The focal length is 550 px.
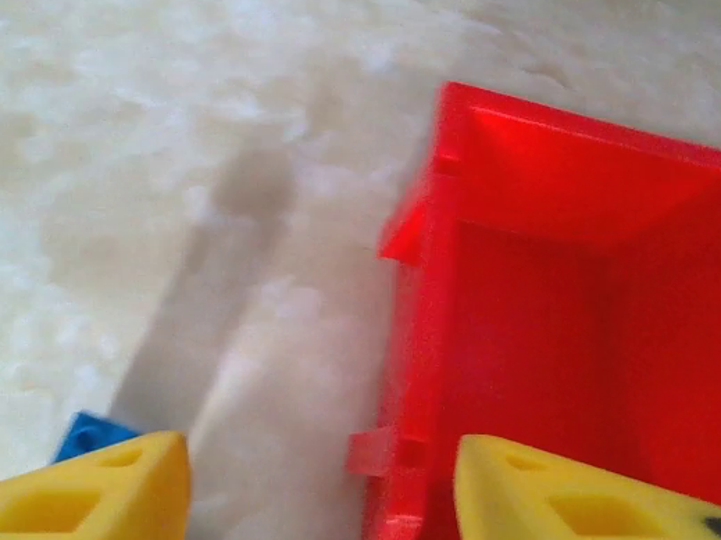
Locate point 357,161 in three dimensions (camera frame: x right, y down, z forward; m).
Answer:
(-0.002, -0.052, 0.265)

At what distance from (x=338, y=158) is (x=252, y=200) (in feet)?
0.15

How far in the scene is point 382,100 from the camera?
0.918 feet

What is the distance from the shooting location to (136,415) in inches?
8.14

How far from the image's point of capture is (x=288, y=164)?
0.26 meters

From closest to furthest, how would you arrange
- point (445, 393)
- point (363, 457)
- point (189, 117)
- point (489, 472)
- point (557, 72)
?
point (489, 472), point (363, 457), point (445, 393), point (189, 117), point (557, 72)

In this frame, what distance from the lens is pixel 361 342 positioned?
23.6 centimetres

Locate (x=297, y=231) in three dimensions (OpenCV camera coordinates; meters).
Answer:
(-0.029, -0.018, 0.246)

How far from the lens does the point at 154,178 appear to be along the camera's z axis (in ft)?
0.79

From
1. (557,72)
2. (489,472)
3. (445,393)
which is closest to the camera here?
(489,472)

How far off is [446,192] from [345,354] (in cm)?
9.0

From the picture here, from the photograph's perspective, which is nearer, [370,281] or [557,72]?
[370,281]

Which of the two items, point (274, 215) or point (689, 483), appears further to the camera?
point (274, 215)

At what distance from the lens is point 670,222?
0.23m

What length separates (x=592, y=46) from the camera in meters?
0.32

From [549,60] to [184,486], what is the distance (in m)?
0.30

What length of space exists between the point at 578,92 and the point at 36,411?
30.8 cm

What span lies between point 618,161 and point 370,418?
0.14 metres

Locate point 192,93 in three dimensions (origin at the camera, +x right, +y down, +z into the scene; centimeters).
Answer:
(-8.2, -8.6, 25.8)

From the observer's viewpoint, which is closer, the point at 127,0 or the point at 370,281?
the point at 370,281

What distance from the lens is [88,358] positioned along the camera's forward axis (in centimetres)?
20.9

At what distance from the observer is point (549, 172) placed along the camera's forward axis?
0.701 feet

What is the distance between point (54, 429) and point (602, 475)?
0.20 m
